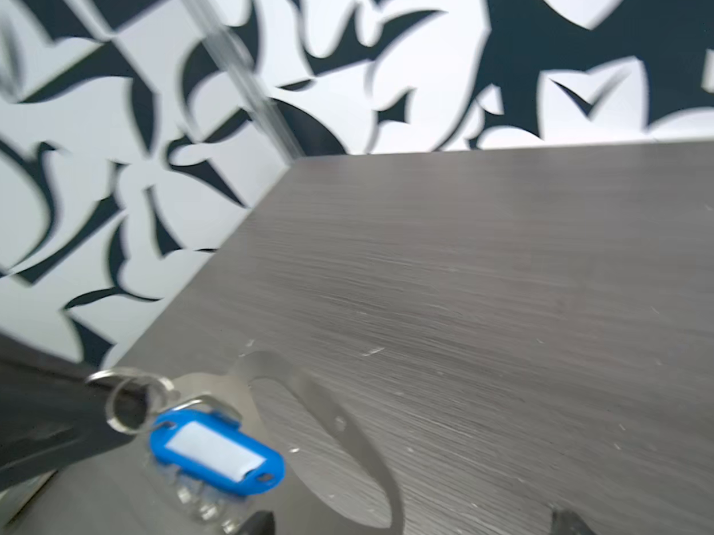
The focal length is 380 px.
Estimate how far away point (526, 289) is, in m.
0.381
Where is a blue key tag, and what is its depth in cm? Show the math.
Position in the image: (201, 443)
Endpoints: (154, 422), (282, 479)
Apparent span = √((282 - 154)² + (479 - 422)²) = 140 px
True span ≈ 4.5 cm
Distance from the camera = focal length · true span / apparent span = 380 · 4.5 / 140 = 12.2 cm
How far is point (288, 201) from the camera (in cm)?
70.1
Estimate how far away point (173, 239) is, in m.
0.691
